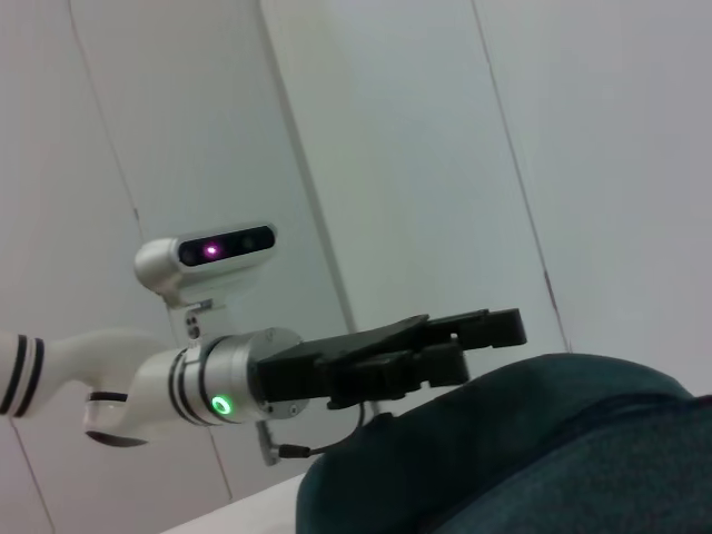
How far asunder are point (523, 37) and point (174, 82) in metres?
0.959

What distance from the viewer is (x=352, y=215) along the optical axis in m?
1.289

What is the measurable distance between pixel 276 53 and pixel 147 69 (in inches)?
10.61

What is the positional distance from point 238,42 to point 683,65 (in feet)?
3.703

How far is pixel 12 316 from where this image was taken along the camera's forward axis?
1.319 m

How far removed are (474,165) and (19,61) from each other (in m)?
1.024

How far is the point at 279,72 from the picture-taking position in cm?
146.1

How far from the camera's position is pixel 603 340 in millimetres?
691

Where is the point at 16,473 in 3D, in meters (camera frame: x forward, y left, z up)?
(1.325, 0.677, -0.398)

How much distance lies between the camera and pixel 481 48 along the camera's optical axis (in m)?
0.722

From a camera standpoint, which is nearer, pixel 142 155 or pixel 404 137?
pixel 404 137

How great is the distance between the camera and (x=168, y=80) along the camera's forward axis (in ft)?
4.657

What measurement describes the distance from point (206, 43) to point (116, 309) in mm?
589

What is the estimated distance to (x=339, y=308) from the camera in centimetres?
149.9

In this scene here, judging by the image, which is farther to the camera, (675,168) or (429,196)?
(429,196)

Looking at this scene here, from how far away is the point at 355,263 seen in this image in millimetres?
1368

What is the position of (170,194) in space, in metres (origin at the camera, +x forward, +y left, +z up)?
(1.411, 0.402, 0.158)

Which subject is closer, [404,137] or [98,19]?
[404,137]

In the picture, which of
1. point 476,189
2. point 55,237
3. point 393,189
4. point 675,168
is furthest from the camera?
point 55,237

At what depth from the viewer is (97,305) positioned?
1.364 metres

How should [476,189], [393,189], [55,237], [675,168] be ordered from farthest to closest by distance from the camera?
[55,237]
[393,189]
[476,189]
[675,168]

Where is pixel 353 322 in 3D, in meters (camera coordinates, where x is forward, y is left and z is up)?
(1.485, 0.023, -0.116)

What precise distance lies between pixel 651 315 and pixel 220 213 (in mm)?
1009
